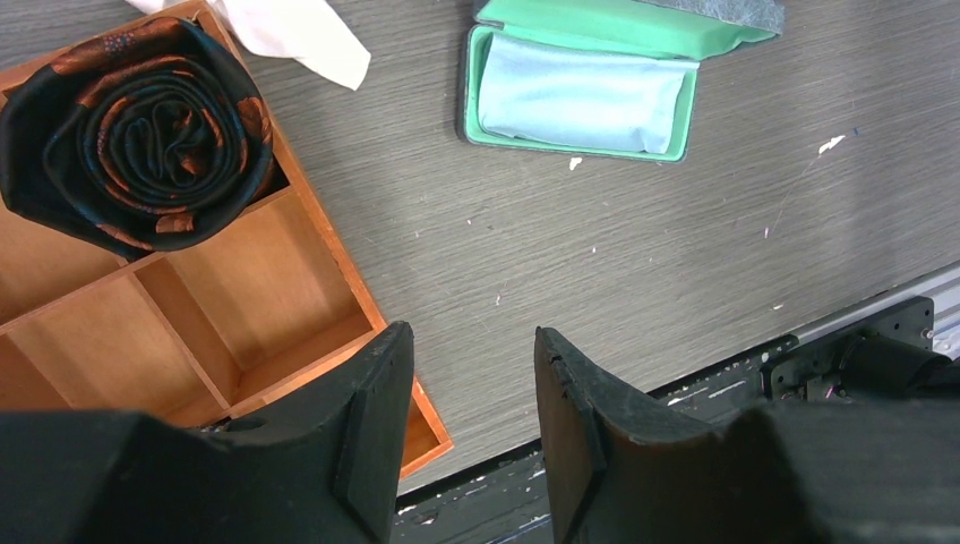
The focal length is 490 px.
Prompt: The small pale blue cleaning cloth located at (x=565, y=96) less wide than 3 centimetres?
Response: Nope

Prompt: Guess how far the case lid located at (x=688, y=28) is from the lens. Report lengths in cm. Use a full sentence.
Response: The z-distance from the camera to the case lid located at (x=688, y=28) is 27.1 centimetres.

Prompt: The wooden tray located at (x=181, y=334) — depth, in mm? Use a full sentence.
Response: The distance between the lens and the wooden tray located at (x=181, y=334) is 236 millimetres.

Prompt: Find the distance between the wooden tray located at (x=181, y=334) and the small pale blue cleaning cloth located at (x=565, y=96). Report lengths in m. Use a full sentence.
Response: In the real scene, the wooden tray located at (x=181, y=334) and the small pale blue cleaning cloth located at (x=565, y=96) are separated by 0.257 metres, point to point.

